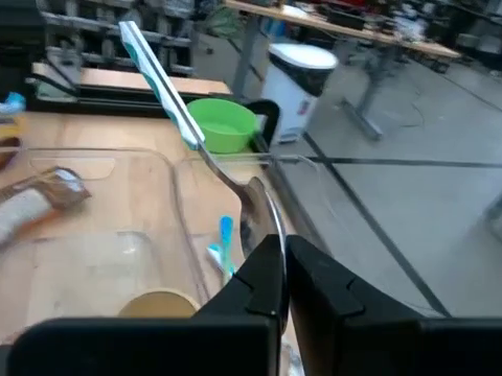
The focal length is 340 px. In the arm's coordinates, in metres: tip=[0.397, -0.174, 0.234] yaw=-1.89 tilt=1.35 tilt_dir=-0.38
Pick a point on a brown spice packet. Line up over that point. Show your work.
Brown spice packet: pixel (9, 209)
Spot straight below the gripper: below the picture
Offset right in the picture ≈ -0.221 m
Offset up in the picture ≈ 0.196 m
Picture right, in the arm's axes = (cos(yaw), sin(yaw)) = (cos(-1.89), sin(-1.89)) = (-0.314, -0.949)
Picture up, in the arm's axes = (-sin(yaw), cos(yaw)) = (0.949, -0.314)
Move = offset right × picture right + offset up × picture up = -0.221 × (-0.314, -0.949) + 0.196 × (0.949, -0.314) = (0.255, 0.148) m
New position = tip + move = (0.397, -0.174) + (0.255, 0.148) = (0.652, -0.026) m
Length of the move = √(0.255² + 0.148²) = 0.295 m
Lined up before the move (within 0.02 m)? 0.295 ≥ 0.02, so no
